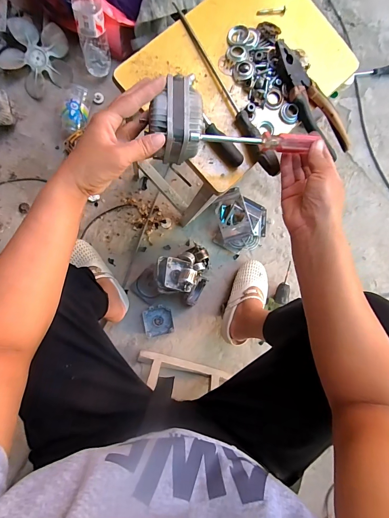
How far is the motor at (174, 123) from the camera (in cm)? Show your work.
Edge pixels: (176, 75), (176, 165)
Actual size ~ 11.4 cm
Size in pixels = 165 - 75 = 90 px
Focal length ~ 280 px
Distance from the camera = focal length * actual size / size in pixels = 280 * 11.4 / 90 = 35.5 cm
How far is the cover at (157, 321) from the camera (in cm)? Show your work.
Edge pixels: (157, 305), (157, 336)
Actual size ~ 9.5 cm
Size in pixels = 336 - 305 = 31 px
Distance from the camera = focal length * actual size / size in pixels = 280 * 9.5 / 31 = 85.8 cm
